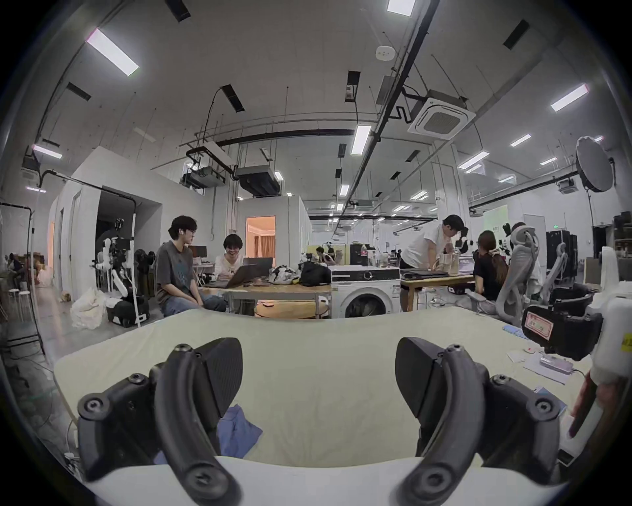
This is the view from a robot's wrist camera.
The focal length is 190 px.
proximity winner pixel (454, 131) vs pixel (333, 396): pixel (333, 396)
depth reading for pixel (165, 188) (m): 3.69
pixel (156, 247) depth (from camera) (m): 3.61
pixel (333, 396) ↔ pixel (165, 188) distance (m): 5.57
sensor-to-pixel (320, 155) distance (m): 7.15
dist pixel (156, 247) to pixel (320, 155) (m): 6.76
pixel (438, 244) depth value (m): 1.79
